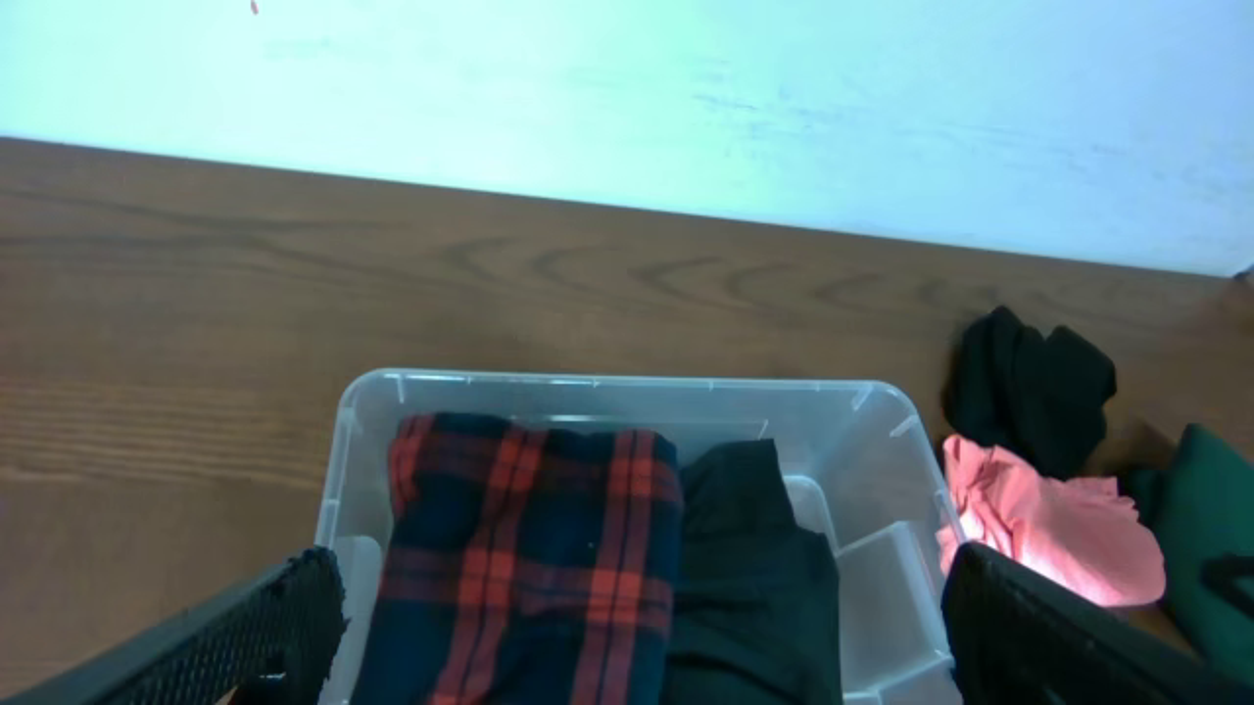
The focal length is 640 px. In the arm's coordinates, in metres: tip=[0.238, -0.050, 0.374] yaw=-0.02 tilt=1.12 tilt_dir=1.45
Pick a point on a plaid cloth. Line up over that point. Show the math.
Plaid cloth: pixel (520, 617)
Spot straight below the gripper: below the image
Error right in the image ≈ -0.002 m
Error up in the image ≈ 0.062 m
Image right, in the arm's axes = (cos(yaw), sin(yaw)) = (cos(-0.02), sin(-0.02)) = (1.000, -0.020)
Image up, in the arm's axes = (-sin(yaw), cos(yaw)) = (0.020, 1.000)
Move = error right × image right + error up × image up = -0.002 × (1.000, -0.020) + 0.062 × (0.020, 1.000) = (-0.001, 0.062) m
Target = tip + move = (0.238, -0.050) + (-0.001, 0.062) = (0.237, 0.012) m
Length of the move = √((-0.001)² + 0.062²) = 0.062 m
Lined up before moving (within 0.02 m)? 0.062 ≥ 0.02, so no
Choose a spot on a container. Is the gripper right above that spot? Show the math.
Container: pixel (865, 480)
Spot straight below the gripper: below the image
Error right in the image ≈ 0.250 m
Error up in the image ≈ 0.189 m
Image right, in the arm's axes = (cos(yaw), sin(yaw)) = (cos(-0.02), sin(-0.02)) = (1.000, -0.020)
Image up, in the arm's axes = (-sin(yaw), cos(yaw)) = (0.020, 1.000)
Move = error right × image right + error up × image up = 0.250 × (1.000, -0.020) + 0.189 × (0.020, 1.000) = (0.254, 0.184) m
Target = tip + move = (0.238, -0.050) + (0.254, 0.184) = (0.492, 0.134) m
Length of the move = √(0.254² + 0.184²) = 0.314 m
Lined up (within 0.02 m)? 0.314 ≥ 0.02, so no
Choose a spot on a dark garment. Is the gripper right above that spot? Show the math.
Dark garment: pixel (755, 633)
Spot straight below the gripper: below the image
Error right in the image ≈ 0.156 m
Error up in the image ≈ 0.077 m
Image right, in the arm's axes = (cos(yaw), sin(yaw)) = (cos(-0.02), sin(-0.02)) = (1.000, -0.020)
Image up, in the arm's axes = (-sin(yaw), cos(yaw)) = (0.020, 1.000)
Move = error right × image right + error up × image up = 0.156 × (1.000, -0.020) + 0.077 × (0.020, 1.000) = (0.158, 0.074) m
Target = tip + move = (0.238, -0.050) + (0.158, 0.074) = (0.396, 0.024) m
Length of the move = √(0.158² + 0.074²) = 0.174 m
Lined up (within 0.02 m)? 0.174 ≥ 0.02, so no
